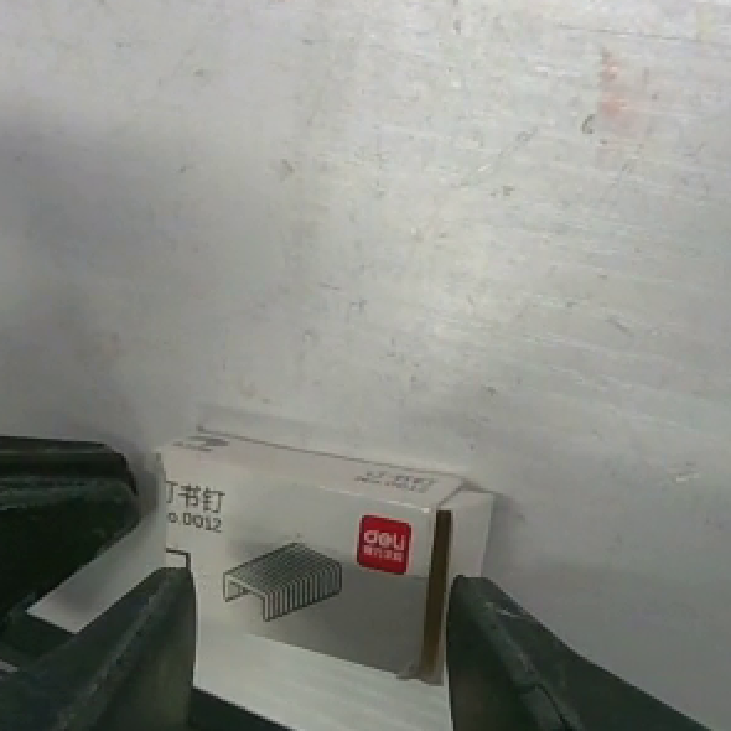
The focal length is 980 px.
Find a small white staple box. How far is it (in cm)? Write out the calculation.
Position in the image: (308, 548)
Edges: (296, 646), (330, 456)
Apparent size = √((330 − 296)² + (646 − 456)²) = 193 px
Physical size ≈ 3.2 cm
Distance from the camera = focal length × physical size ÷ apparent size = 980 × 3.2 ÷ 193 = 16.2 cm
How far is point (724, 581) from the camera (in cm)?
14.7
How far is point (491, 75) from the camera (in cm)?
13.9
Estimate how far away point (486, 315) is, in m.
0.151
